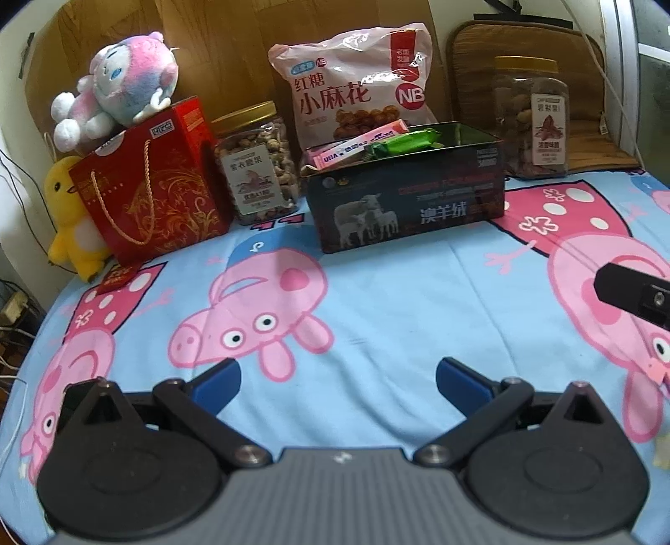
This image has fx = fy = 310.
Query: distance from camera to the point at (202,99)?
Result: About 39.7 centimeters.
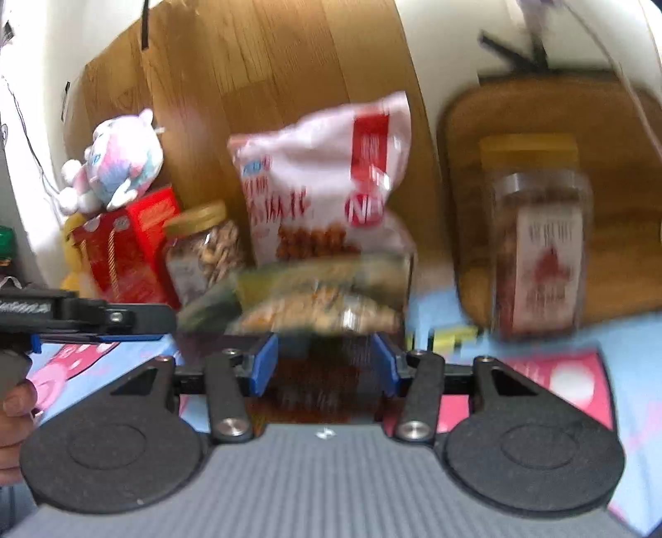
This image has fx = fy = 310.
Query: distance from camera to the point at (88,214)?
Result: About 40.3 centimeters.
